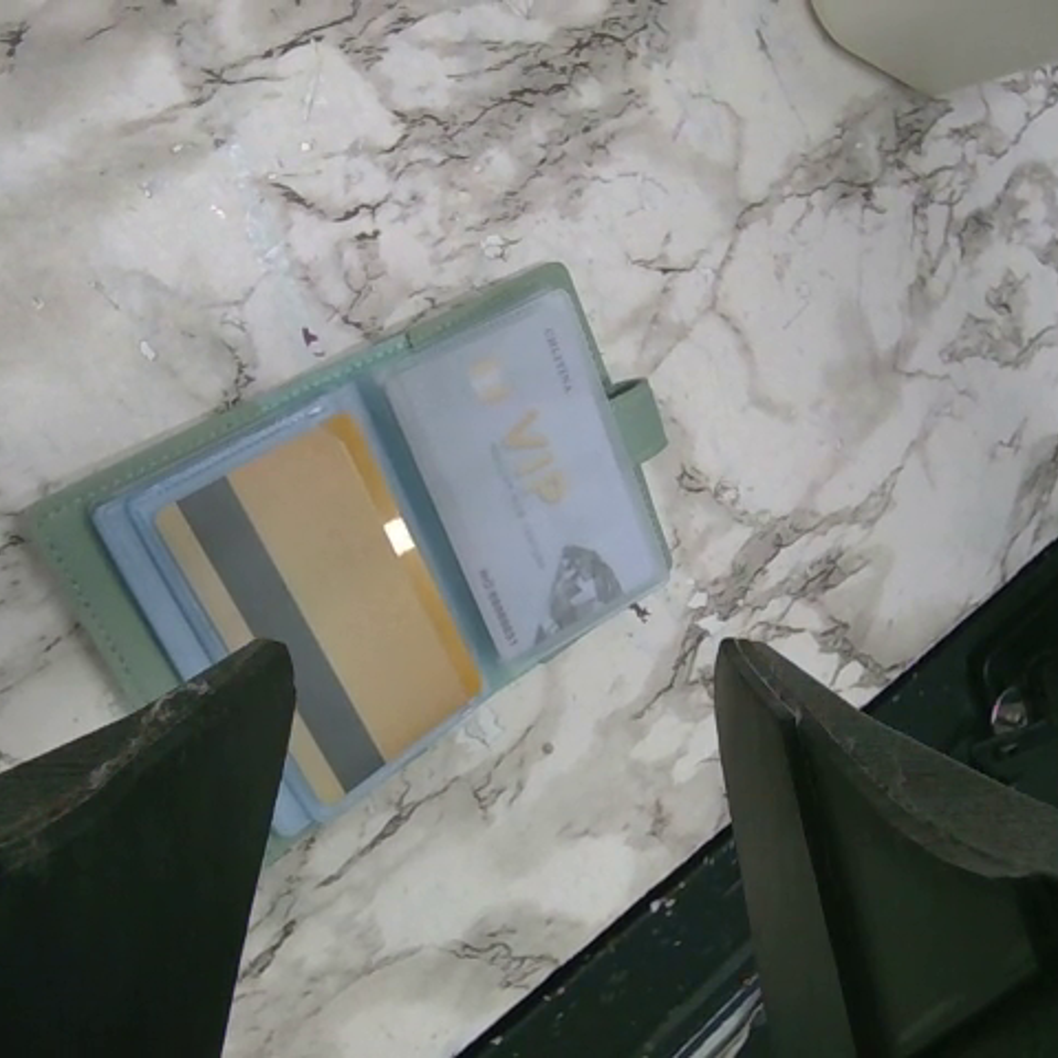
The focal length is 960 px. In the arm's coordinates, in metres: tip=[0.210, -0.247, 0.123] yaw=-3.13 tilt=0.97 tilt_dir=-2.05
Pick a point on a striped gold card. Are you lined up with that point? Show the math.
Striped gold card: pixel (287, 541)
Where the gripper would land, going straight down: (286, 600)
Offset right in the image ≈ 0.000 m
Offset up in the image ≈ 0.014 m
Image right, in the arm's axes = (cos(yaw), sin(yaw)) = (cos(-3.13), sin(-3.13)) = (-1.000, -0.012)
Image up, in the arm's axes = (-sin(yaw), cos(yaw)) = (0.012, -1.000)
Move = offset right × image right + offset up × image up = 0.000 × (-1.000, -0.012) + 0.014 × (0.012, -1.000) = (0.000, -0.014) m
Goal = tip + move = (0.210, -0.247) + (0.000, -0.014) = (0.210, -0.261) m
Length of the move = √(0.000² + (-0.014)²) = 0.014 m
Lined up (within 0.02 m)? 0.014 < 0.02, so yes
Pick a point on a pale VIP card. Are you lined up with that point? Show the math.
Pale VIP card: pixel (501, 406)
Where the gripper would land, going straight down: (286, 600)
Offset right in the image ≈ 0.059 m
Offset up in the image ≈ 0.048 m
Image right, in the arm's axes = (cos(yaw), sin(yaw)) = (cos(-3.13), sin(-3.13)) = (-1.000, -0.012)
Image up, in the arm's axes = (-sin(yaw), cos(yaw)) = (0.012, -1.000)
Move = offset right × image right + offset up × image up = 0.059 × (-1.000, -0.012) + 0.048 × (0.012, -1.000) = (-0.058, -0.049) m
Goal = tip + move = (0.210, -0.247) + (-0.058, -0.049) = (0.152, -0.296) m
Length of the move = √((-0.058)² + (-0.049)²) = 0.076 m
Lined up (within 0.02 m)? 0.076 ≥ 0.02, so no
